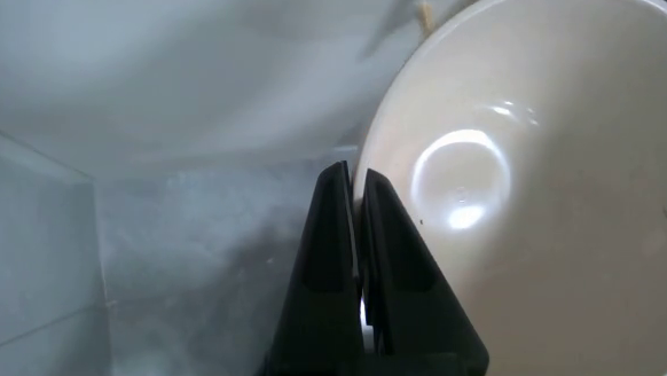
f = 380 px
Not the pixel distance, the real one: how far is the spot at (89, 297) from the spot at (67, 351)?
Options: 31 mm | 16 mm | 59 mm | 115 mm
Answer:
115 mm
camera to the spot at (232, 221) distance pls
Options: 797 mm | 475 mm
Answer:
797 mm
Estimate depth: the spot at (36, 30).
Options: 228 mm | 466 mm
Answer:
228 mm
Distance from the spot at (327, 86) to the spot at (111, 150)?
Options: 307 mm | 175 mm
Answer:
307 mm
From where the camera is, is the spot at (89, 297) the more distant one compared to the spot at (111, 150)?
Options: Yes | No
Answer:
Yes
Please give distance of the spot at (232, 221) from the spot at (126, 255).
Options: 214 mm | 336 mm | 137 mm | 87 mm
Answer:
214 mm
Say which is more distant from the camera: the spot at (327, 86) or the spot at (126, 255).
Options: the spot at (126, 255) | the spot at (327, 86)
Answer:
the spot at (126, 255)
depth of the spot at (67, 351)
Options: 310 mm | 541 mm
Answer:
541 mm
